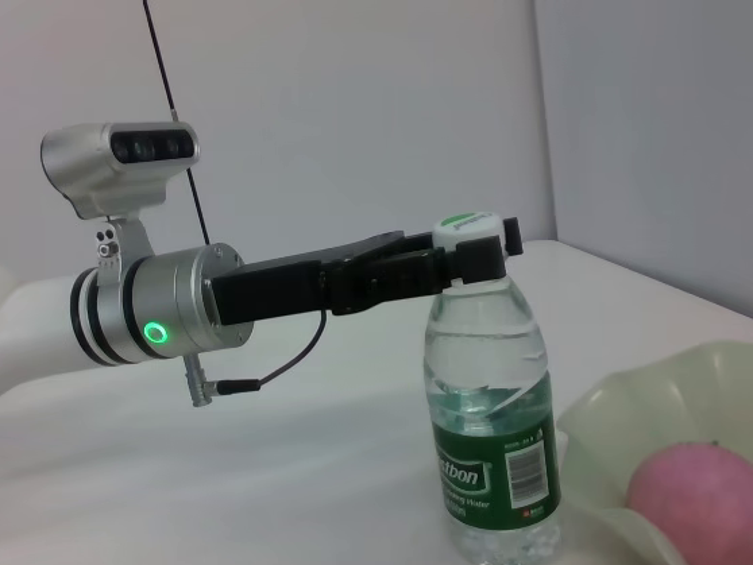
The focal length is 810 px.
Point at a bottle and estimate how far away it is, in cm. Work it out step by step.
Pixel: (495, 432)
Endpoints: (434, 430), (551, 415)
Size in the image = √((551 − 434)² + (430 − 415)²) = 118 px
True size ≈ 5.6 cm
Distance from the camera = focal length × true size ÷ size in the image = 810 × 5.6 ÷ 118 = 38.4 cm
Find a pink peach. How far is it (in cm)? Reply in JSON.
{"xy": [698, 500], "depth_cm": 35.9}
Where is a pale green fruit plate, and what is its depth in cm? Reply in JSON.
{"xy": [618, 425], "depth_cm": 44.7}
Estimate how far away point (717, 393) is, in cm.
46.3
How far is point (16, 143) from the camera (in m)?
0.709
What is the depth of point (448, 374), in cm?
38.2
